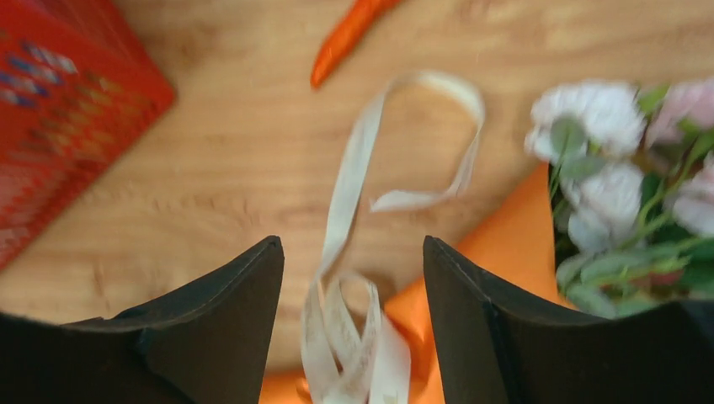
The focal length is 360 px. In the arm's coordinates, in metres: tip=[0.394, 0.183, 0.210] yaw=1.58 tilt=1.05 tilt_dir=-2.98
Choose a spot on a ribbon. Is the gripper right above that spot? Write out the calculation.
Ribbon: at (373, 355)
Where the gripper would land: (402, 250)
Error right in the picture ≈ -0.014 m
Error up in the picture ≈ -0.076 m
Picture right, in the arm's axes = (cos(yaw), sin(yaw)) = (cos(1.58), sin(1.58)) = (-0.009, 1.000)
Picture up, in the arm's axes = (-sin(yaw), cos(yaw)) = (-1.000, -0.009)
Move = error right × picture right + error up × picture up = -0.014 × (-0.009, 1.000) + (-0.076) × (-1.000, -0.009) = (0.076, -0.013) m
Goal = tip + move = (0.394, 0.183) + (0.076, -0.013) = (0.470, 0.170) m
Distance to move = √(0.076² + (-0.013)²) = 0.077 m
Lined up (within 0.02 m)? 0.077 ≥ 0.02, so no
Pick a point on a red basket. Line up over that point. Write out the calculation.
Red basket: at (87, 92)
Where the gripper would land: (402, 250)
Error right in the picture ≈ -0.256 m
Error up in the picture ≈ 0.136 m
Picture right, in the arm's axes = (cos(yaw), sin(yaw)) = (cos(1.58), sin(1.58)) = (-0.009, 1.000)
Picture up, in the arm's axes = (-sin(yaw), cos(yaw)) = (-1.000, -0.009)
Move = error right × picture right + error up × picture up = -0.256 × (-0.009, 1.000) + 0.136 × (-1.000, -0.009) = (-0.134, -0.257) m
Goal = tip + move = (0.394, 0.183) + (-0.134, -0.257) = (0.260, -0.074) m
Distance to move = √((-0.134)² + (-0.257)²) = 0.290 m
Lined up before the move (within 0.02 m)? 0.290 ≥ 0.02, so no
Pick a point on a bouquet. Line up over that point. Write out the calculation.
Bouquet: at (620, 136)
Where the gripper would land: (402, 250)
Error right in the picture ≈ 0.152 m
Error up in the picture ≈ 0.069 m
Picture right, in the arm's axes = (cos(yaw), sin(yaw)) = (cos(1.58), sin(1.58)) = (-0.009, 1.000)
Picture up, in the arm's axes = (-sin(yaw), cos(yaw)) = (-1.000, -0.009)
Move = error right × picture right + error up × picture up = 0.152 × (-0.009, 1.000) + 0.069 × (-1.000, -0.009) = (-0.070, 0.151) m
Goal = tip + move = (0.394, 0.183) + (-0.070, 0.151) = (0.324, 0.334) m
Distance to move = √((-0.070)² + 0.151²) = 0.166 m
Lined up before the move (within 0.02 m)? 0.166 ≥ 0.02, so no
